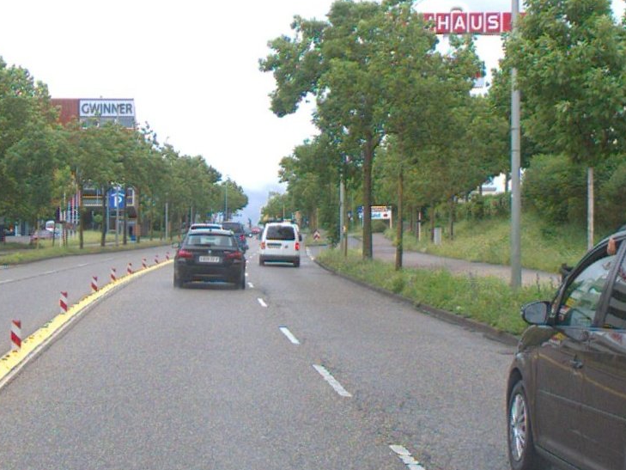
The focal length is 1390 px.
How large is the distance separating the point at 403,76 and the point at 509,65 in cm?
1901

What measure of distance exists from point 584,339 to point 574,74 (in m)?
12.4

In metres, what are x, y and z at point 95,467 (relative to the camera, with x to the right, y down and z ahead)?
(-1.40, 1.43, 8.86)

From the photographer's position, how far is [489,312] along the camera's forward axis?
23.2 meters

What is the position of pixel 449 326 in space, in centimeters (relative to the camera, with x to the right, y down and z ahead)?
(232, 148, 2398)

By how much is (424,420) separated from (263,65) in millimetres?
38262

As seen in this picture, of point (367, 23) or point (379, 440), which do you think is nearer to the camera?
point (379, 440)

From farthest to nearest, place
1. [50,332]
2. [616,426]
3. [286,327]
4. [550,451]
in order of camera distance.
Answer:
[286,327], [50,332], [550,451], [616,426]

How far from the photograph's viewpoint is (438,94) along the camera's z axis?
40.3 metres

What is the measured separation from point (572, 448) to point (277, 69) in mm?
41897

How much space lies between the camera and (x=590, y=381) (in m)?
7.77

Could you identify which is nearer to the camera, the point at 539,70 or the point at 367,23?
the point at 539,70

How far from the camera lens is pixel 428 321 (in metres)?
25.1

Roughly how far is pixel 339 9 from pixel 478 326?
85.2 feet

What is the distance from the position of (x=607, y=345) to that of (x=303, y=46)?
138 feet

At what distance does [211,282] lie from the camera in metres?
35.1

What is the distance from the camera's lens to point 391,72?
41.6 metres

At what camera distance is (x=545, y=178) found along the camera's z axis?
195 feet

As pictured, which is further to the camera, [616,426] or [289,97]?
[289,97]

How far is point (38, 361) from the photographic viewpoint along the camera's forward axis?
15773 millimetres

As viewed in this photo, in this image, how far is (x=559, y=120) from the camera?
20.9 meters

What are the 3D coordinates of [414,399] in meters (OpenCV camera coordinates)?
(0.94, 1.47, 13.08)

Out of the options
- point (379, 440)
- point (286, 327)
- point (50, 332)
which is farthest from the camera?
point (286, 327)
